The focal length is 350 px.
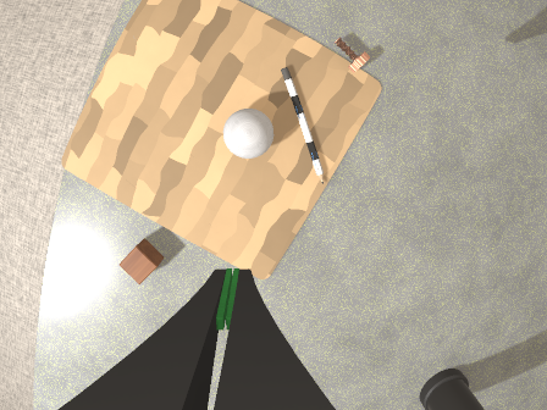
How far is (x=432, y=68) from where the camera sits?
0.411 m

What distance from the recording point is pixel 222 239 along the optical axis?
0.439m

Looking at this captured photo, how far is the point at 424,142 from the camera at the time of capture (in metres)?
0.429

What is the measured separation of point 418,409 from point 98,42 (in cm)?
146.3

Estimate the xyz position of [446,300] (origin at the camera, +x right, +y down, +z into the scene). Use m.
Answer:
(0.264, 0.142, 0.476)

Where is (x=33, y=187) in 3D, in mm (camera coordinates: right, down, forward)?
(-972, -83, 1194)

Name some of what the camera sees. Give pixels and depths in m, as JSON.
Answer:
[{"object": "ball", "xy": [248, 133], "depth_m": 0.360}, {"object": "cube", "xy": [142, 261], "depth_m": 0.404}, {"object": "bolt", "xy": [352, 56], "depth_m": 0.387}, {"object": "pencil", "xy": [303, 122], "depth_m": 0.407}]

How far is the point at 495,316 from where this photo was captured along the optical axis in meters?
0.489

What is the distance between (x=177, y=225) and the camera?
17.02 inches

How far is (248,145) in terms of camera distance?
1.199 ft

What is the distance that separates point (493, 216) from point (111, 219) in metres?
0.544

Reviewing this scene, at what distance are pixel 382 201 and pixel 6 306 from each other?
67.76 inches

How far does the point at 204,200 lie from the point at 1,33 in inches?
56.70

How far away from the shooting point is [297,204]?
43.5 cm

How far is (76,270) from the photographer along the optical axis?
0.440m
